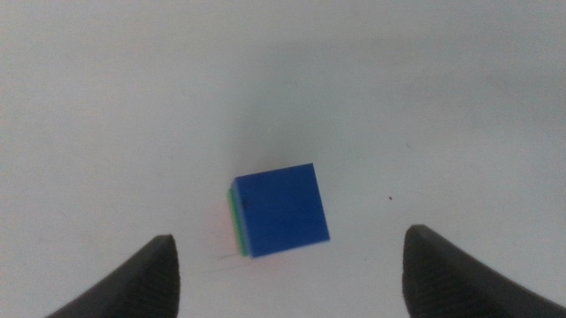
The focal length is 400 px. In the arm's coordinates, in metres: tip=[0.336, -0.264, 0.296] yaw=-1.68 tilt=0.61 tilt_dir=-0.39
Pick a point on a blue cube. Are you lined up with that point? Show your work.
Blue cube: pixel (276, 203)
Where the gripper would land if lowered vertically: (255, 250)
Gap right in the image ≈ 0.013 m
Gap up in the image ≈ 0.028 m
Image right, in the arm's axes = (cos(yaw), sin(yaw)) = (cos(-1.68), sin(-1.68)) = (-0.109, -0.994)
Image up, in the arm's axes = (-sin(yaw), cos(yaw)) = (0.994, -0.109)
Move = gap right × image right + gap up × image up = 0.013 × (-0.109, -0.994) + 0.028 × (0.994, -0.109) = (0.026, -0.016) m
Target = tip + move = (0.336, -0.264) + (0.026, -0.016) = (0.362, -0.280) m
Distance to move = √(0.026² + (-0.016)²) = 0.031 m
Lined up (within 0.02 m)? 0.031 ≥ 0.02, so no
